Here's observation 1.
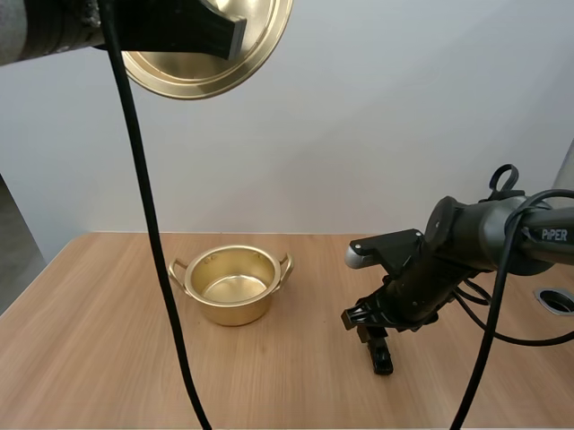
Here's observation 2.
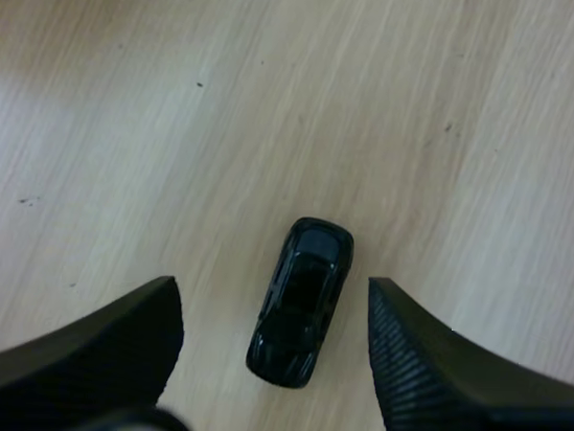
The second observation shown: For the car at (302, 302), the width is 0.027m.
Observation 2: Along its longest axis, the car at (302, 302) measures 0.065m.
